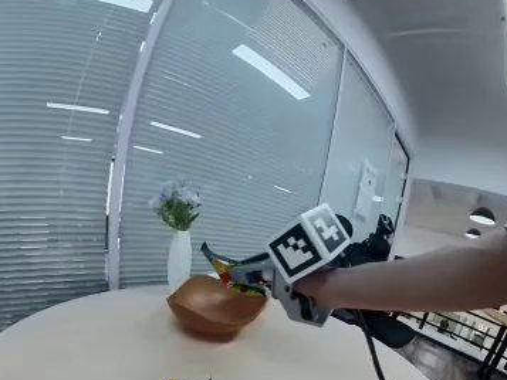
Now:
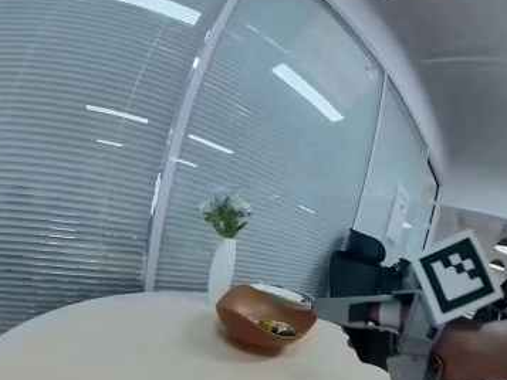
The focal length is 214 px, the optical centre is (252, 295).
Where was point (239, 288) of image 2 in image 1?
[195, 278]
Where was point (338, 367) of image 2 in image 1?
[291, 347]
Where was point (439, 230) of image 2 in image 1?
[412, 202]
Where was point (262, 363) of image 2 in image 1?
[217, 349]
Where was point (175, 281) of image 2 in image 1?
[140, 276]
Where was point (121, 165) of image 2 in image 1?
[72, 170]
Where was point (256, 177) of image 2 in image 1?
[210, 166]
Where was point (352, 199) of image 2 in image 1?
[318, 176]
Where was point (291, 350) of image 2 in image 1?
[245, 334]
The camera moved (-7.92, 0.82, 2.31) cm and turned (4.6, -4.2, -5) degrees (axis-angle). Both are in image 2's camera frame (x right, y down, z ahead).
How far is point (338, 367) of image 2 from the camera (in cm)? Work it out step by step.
Same point in image 1: (291, 347)
Lens distortion: too large to triangulate
Depth ≈ 44.5 cm
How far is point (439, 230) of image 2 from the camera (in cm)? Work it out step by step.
Same point in image 1: (412, 202)
Lens distortion: too large to triangulate
Depth ≈ 248.2 cm
